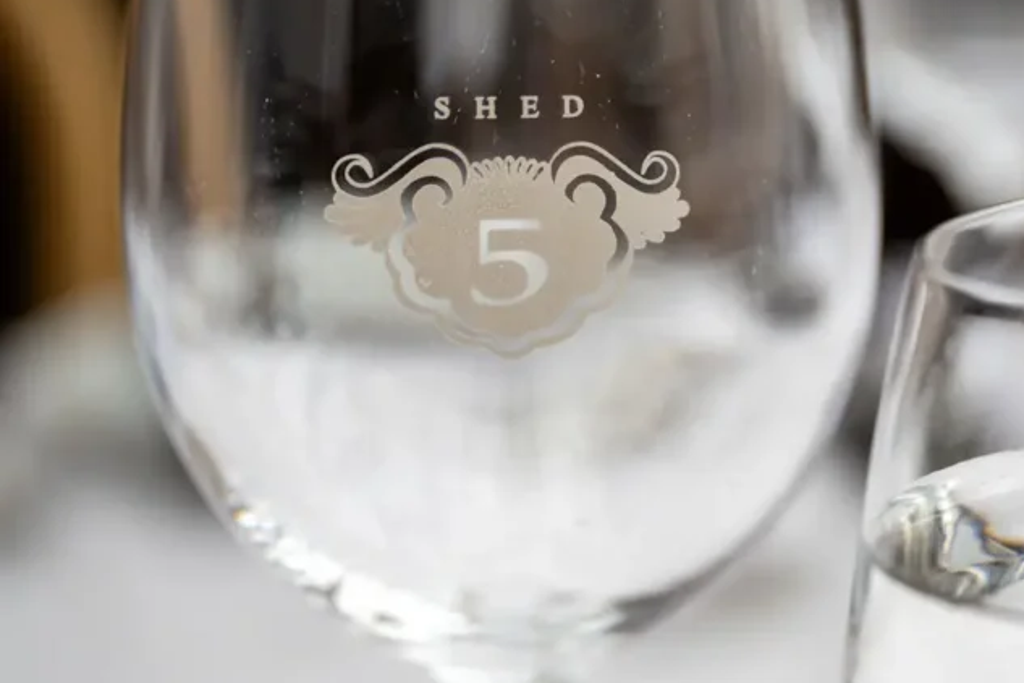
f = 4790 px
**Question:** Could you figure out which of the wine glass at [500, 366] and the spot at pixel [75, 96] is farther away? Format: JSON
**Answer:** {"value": "spot at pixel [75, 96]"}

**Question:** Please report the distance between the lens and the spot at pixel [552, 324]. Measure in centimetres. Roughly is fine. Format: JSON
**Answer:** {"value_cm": 53}

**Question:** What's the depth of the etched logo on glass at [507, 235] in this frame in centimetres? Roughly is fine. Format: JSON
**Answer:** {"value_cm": 53}

